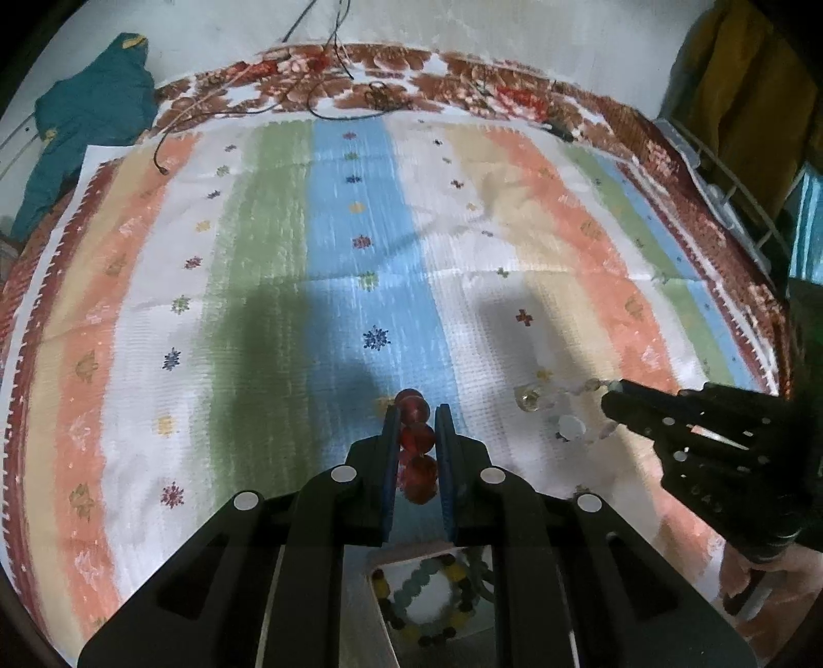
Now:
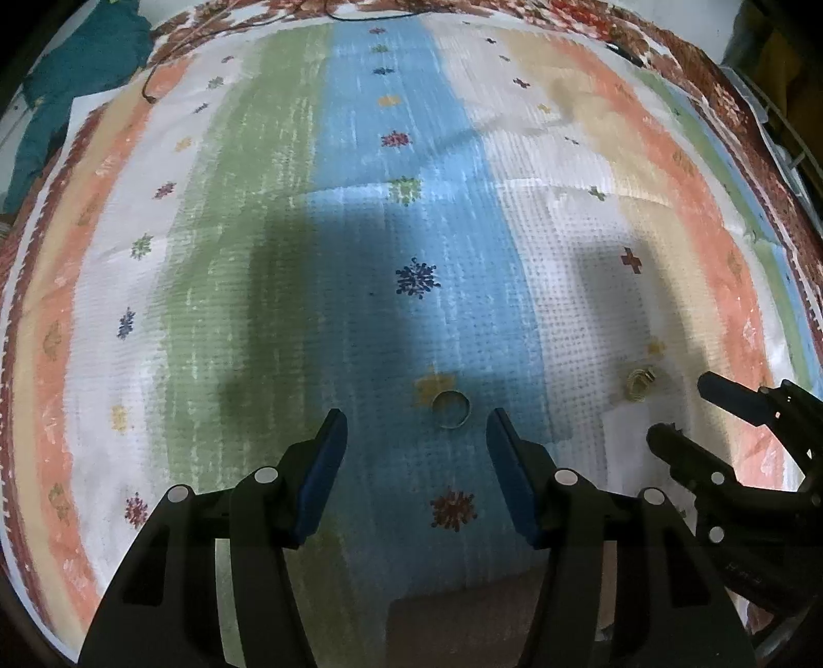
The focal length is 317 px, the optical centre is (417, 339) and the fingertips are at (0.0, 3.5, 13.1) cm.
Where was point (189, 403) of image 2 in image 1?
[228, 413]
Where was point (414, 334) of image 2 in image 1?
[374, 372]
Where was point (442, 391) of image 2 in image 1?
[391, 406]
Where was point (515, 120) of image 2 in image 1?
[447, 220]
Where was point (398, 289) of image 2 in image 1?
[365, 345]
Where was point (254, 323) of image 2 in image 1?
[274, 364]
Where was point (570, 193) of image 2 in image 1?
[481, 275]
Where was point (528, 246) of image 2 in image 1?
[447, 315]
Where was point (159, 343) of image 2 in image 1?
[205, 374]
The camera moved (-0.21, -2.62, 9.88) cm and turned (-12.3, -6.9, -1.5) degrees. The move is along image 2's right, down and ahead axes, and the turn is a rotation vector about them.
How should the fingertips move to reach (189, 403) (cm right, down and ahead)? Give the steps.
Same point in image 1: (228, 413)
Lens distortion: too large to triangulate
Depth ≈ 13.0 cm
Right of the camera ≈ -11.8 cm
Down from the camera ≈ 3.3 cm
Offset = (right, down, depth) - fingertips = (-11.8, 3.3, 13.0) - (0.0, 3.5, 13.1) = (-11.8, -0.2, -0.1) cm
Would closing now pinch that exact spot? no
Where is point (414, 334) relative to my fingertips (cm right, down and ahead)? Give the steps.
Same point in image 1: (374, 372)
Lens distortion: small
Without the rotation = (374, 372) rotated by (12.3, 6.9, 1.5) degrees = (413, 303)
Parallax in y = 303 - 334 = -31 px
Pixels from centre = 303 - 339 = -36 px
Depth = (focal length × move down - pixels from centre × move ahead) / parallax = (317 × (-2.62) - (-36) × 9.88) / (-31) = (-830.54 - (-355.68)) / (-31) = -474.86 / (-31) = 15.3 cm
Right of the camera = (x - centre x) × depth / focal length = (414 - 417) × 15.3 / 317 = -0.1 cm
Down from the camera = (y - centre y) × depth / focal length = (334 - 339) × 15.3 / 317 = -0.2 cm
Offset = (right, down, depth) - fingertips = (-0.1, -0.2, 15.3) - (0.0, 3.5, 13.1) = (-0.1, -3.7, 2.2) cm
Would closing now pinch that exact spot? no
